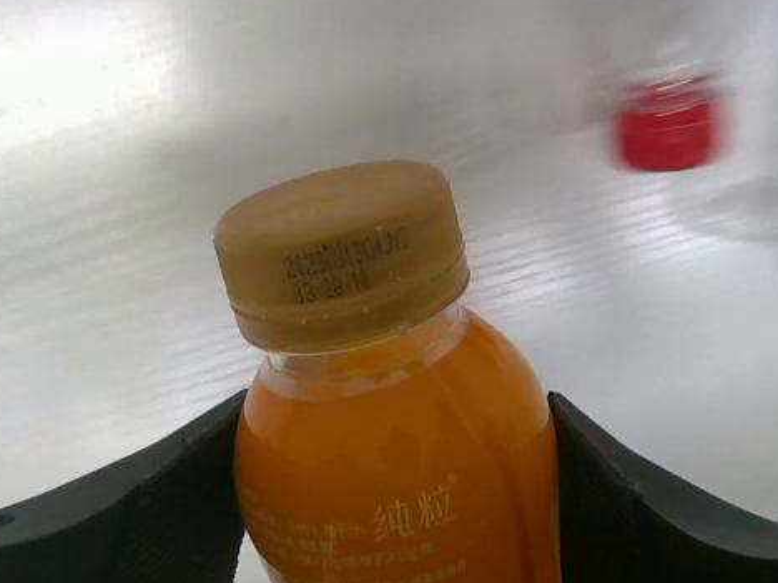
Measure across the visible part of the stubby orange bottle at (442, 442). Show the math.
Actual size ~ 6.0 cm
Edges: (235, 461), (555, 433)
Size in pixels = sqrt((555 - 235)**2 + (461 - 433)**2) = 321 px
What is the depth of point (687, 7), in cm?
21.4
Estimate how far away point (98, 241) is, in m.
0.194
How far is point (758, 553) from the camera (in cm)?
6.0
